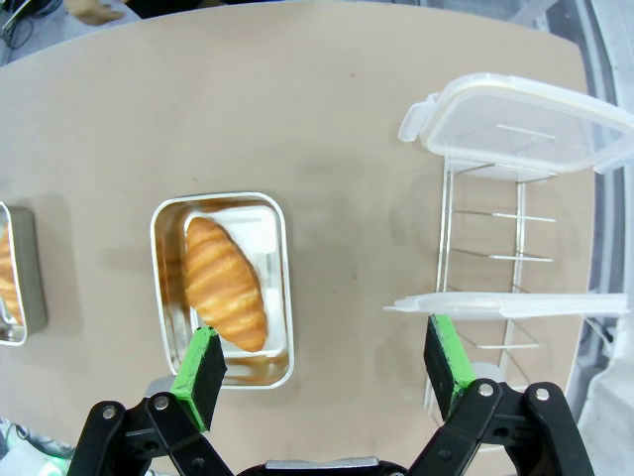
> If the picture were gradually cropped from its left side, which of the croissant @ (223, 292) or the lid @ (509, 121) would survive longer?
the lid
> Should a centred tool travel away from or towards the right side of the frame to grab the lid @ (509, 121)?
towards
